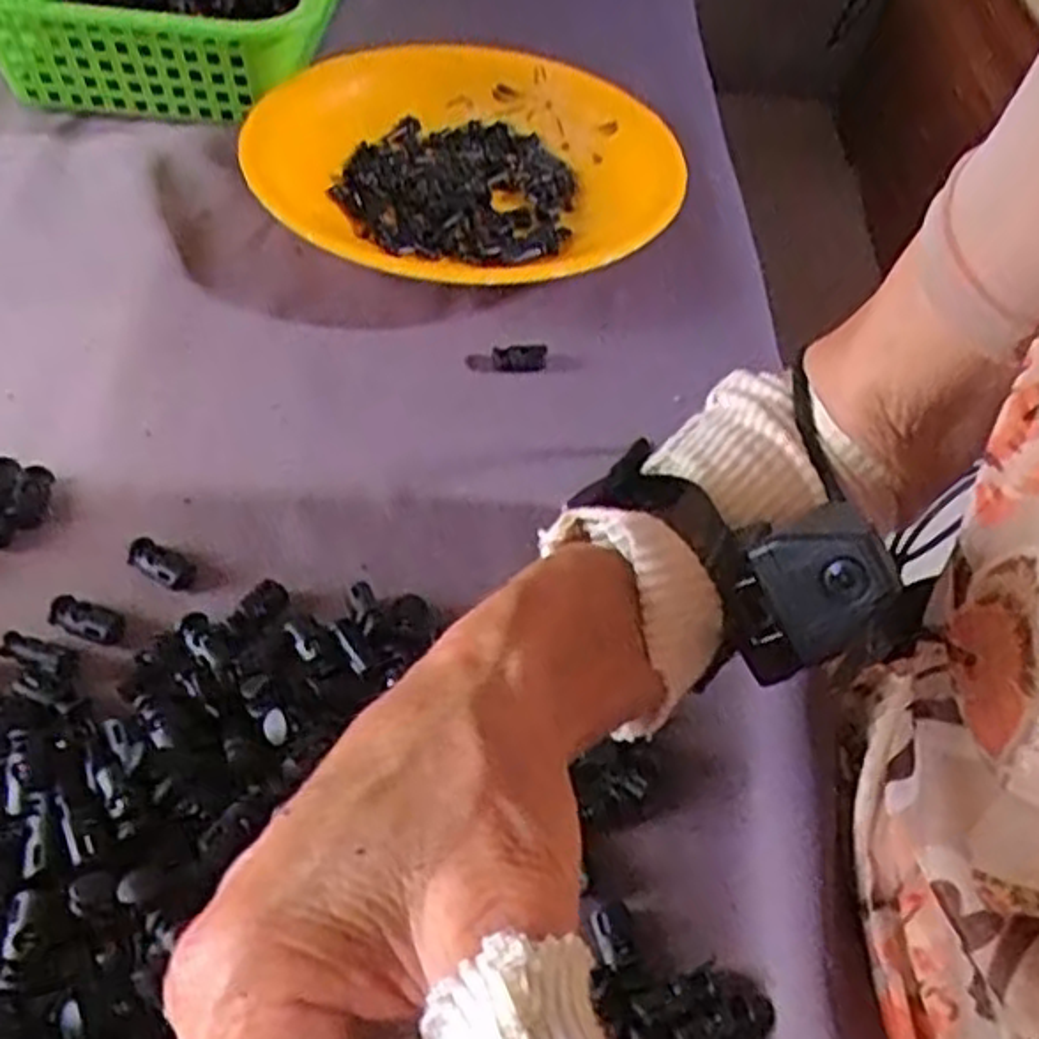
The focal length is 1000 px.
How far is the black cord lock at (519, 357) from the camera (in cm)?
50.3
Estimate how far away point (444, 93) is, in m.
0.578
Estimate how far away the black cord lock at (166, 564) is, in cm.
40.1
